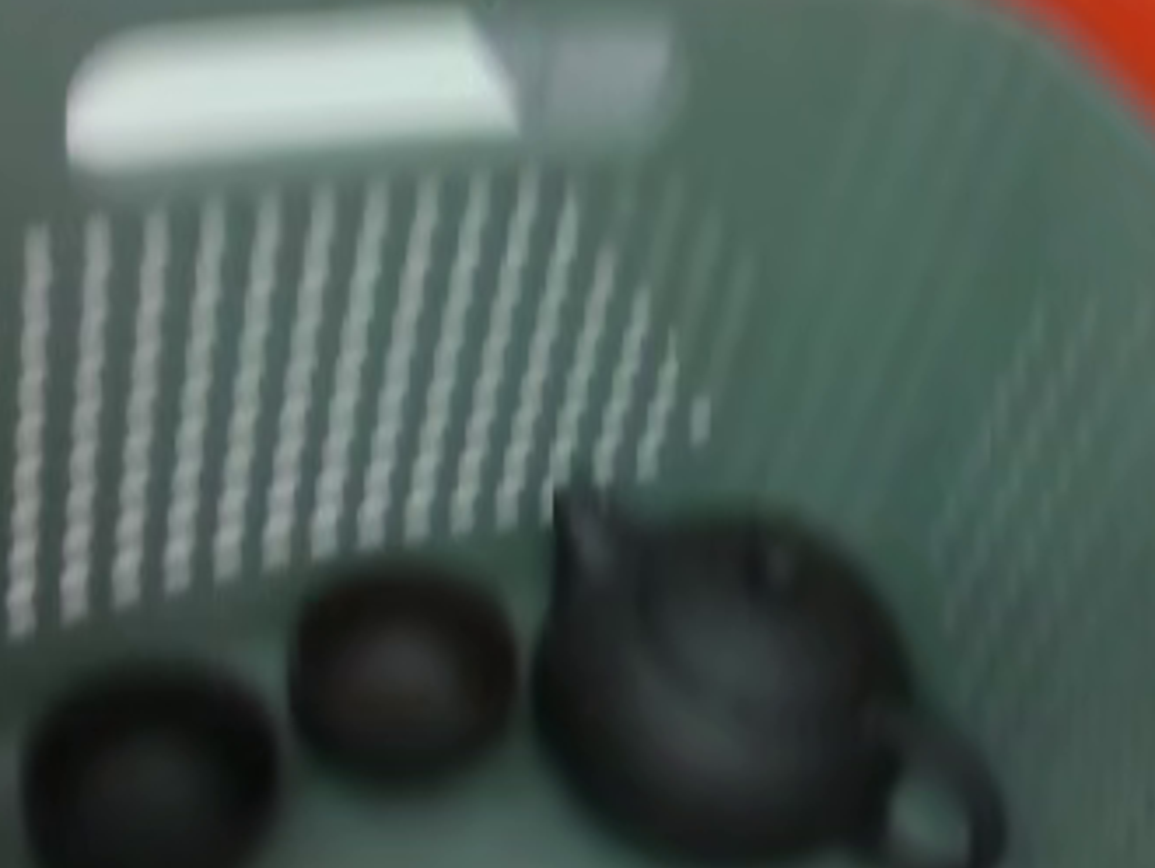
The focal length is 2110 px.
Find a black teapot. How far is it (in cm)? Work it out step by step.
Position in the image: (722, 691)
Endpoints: (536, 661), (928, 714)
Apparent size = sqrt((928 - 536)^2 + (714 - 661)^2) = 396 px
Real size ≈ 8.4 cm
Depth = focal length * real size / apparent size = 2110 * 8.4 / 396 = 44.8 cm
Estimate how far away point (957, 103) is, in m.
0.43
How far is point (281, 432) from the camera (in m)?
0.43
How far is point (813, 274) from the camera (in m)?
0.45
